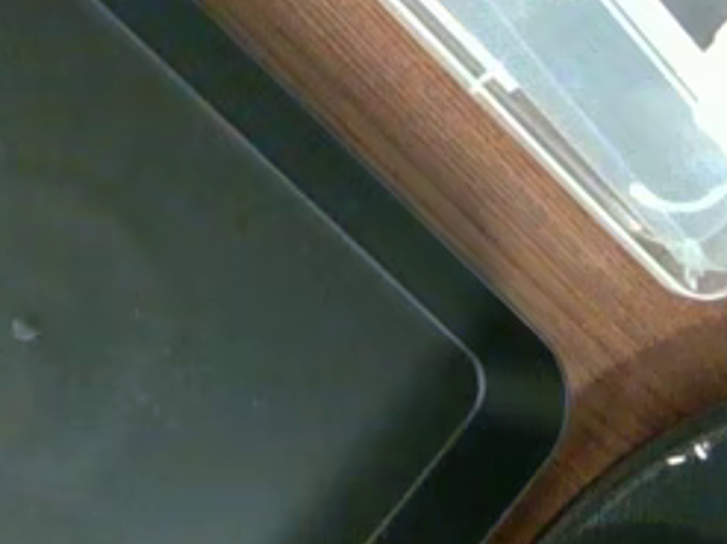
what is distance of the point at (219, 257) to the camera 29.3 centimetres
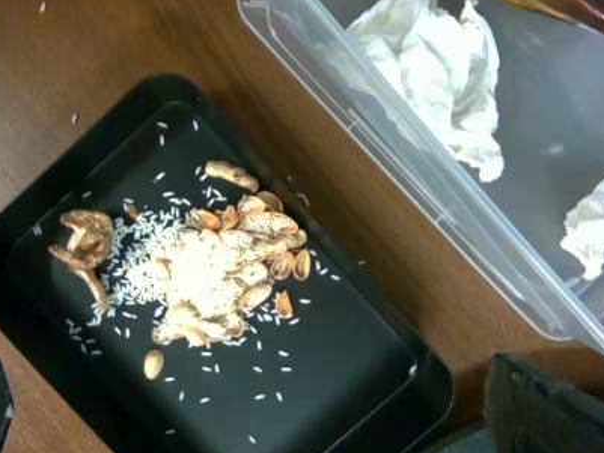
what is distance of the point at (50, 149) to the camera 31.0 centimetres
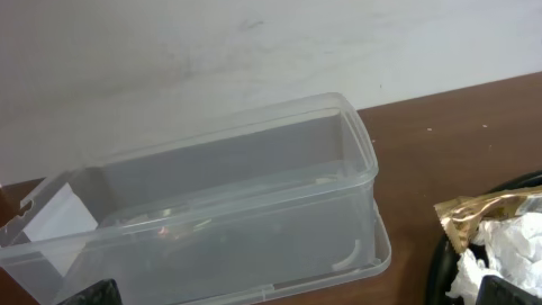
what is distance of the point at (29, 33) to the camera 58.0 centimetres
